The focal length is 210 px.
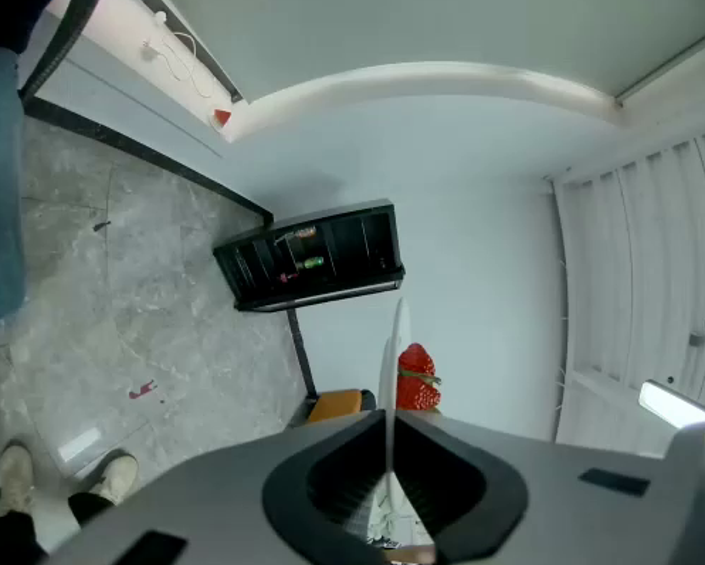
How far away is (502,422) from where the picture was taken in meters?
1.551

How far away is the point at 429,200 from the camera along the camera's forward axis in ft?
5.692

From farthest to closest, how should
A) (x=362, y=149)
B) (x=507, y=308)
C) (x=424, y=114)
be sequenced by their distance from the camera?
(x=507, y=308) > (x=362, y=149) > (x=424, y=114)

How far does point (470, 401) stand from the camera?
163.7 cm

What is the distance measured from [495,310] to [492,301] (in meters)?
0.083

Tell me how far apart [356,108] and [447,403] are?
2275 mm

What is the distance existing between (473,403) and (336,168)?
2.279 m

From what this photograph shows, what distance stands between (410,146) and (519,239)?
127.3cm

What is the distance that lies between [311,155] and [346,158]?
8.27 inches

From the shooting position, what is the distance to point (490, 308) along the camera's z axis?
160.9cm

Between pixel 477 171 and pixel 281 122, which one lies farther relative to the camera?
pixel 477 171

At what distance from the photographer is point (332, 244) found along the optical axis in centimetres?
139.3

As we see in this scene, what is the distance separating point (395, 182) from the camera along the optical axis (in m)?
1.541

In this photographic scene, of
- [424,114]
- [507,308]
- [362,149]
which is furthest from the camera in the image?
[507,308]

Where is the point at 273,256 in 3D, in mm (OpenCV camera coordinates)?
(-534, -180, 1439)

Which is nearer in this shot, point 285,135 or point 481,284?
point 285,135

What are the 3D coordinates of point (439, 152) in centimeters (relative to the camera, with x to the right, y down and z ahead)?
(50.2, -81.6, 116.3)

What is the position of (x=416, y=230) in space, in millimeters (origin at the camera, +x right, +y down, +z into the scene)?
(531, -450, 1756)

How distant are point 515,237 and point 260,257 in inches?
80.61

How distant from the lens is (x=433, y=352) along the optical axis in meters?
1.715

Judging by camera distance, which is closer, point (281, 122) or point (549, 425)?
point (281, 122)

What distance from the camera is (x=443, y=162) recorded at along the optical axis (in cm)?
127.0

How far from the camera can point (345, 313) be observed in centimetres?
187.1
